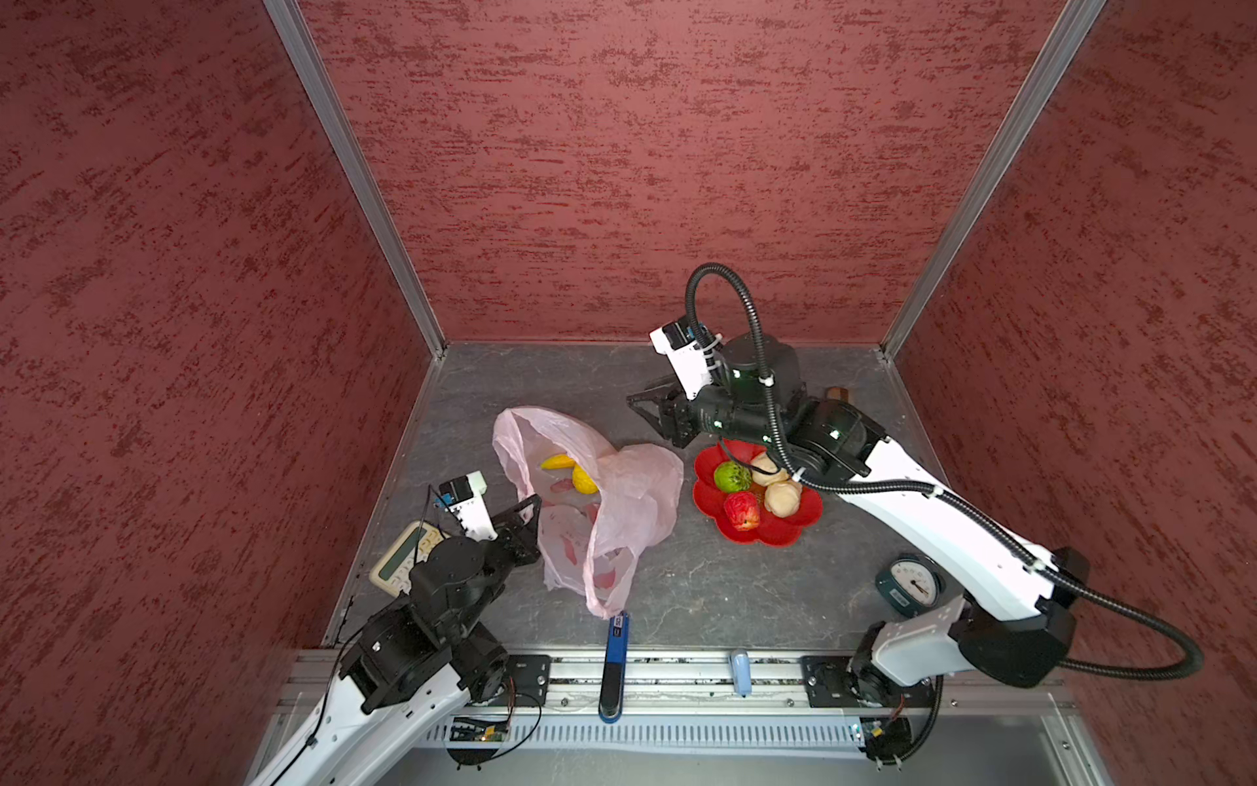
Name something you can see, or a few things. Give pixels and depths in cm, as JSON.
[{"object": "round teal gauge", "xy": [906, 589], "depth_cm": 80.2}]
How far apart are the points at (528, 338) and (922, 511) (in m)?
1.033
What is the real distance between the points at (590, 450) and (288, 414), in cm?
48.0
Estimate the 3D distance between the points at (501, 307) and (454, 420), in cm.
30.4
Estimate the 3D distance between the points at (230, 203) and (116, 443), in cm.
34.0
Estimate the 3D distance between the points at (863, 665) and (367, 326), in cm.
105.6
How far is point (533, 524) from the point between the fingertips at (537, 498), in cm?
4.7
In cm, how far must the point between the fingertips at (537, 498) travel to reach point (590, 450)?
11.0
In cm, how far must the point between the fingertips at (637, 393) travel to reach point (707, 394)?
11.9
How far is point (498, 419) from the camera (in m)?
0.748
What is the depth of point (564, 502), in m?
0.963
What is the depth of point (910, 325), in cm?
119.5
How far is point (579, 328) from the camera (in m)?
1.238
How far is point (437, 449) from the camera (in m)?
1.039
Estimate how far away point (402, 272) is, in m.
1.071
